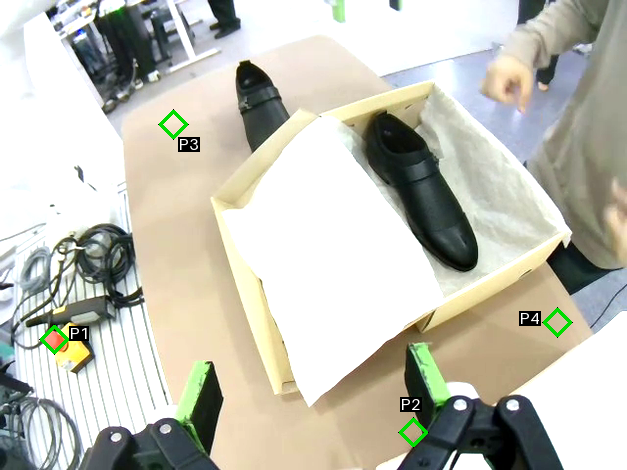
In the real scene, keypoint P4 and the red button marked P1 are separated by 91.6 centimeters, point to point.
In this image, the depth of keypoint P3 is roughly 83.4 centimeters.
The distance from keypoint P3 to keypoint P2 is 84.6 centimeters.
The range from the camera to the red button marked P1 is 60.4 centimeters.
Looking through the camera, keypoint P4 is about 41.8 centimeters away.
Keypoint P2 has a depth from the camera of 37.9 centimeters.
